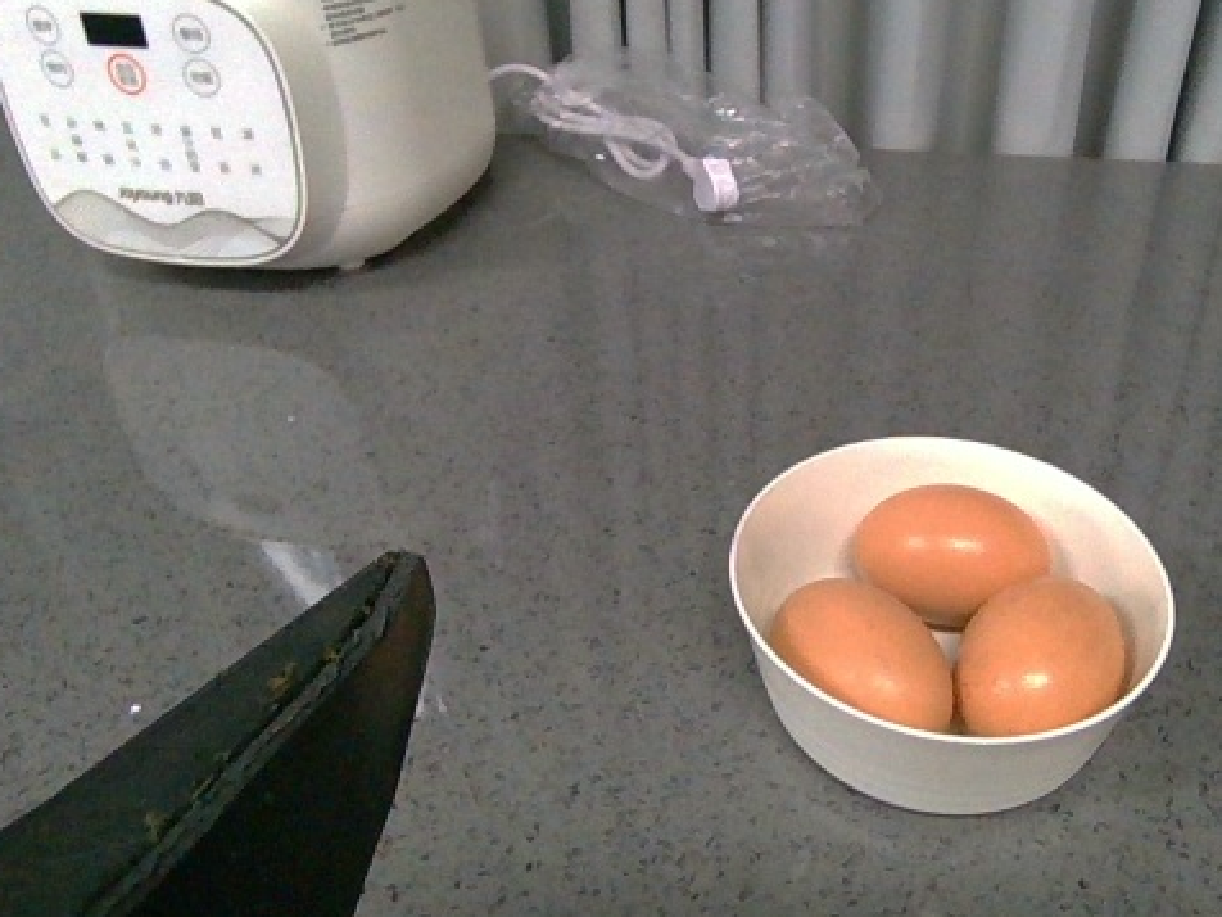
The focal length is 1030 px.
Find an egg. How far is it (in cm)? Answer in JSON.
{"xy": [843, 633], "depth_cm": 26.4}
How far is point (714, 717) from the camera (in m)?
0.289
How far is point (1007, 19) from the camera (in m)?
0.684
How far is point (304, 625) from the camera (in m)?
0.084
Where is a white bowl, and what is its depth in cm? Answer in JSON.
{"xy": [791, 530], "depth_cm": 31.1}
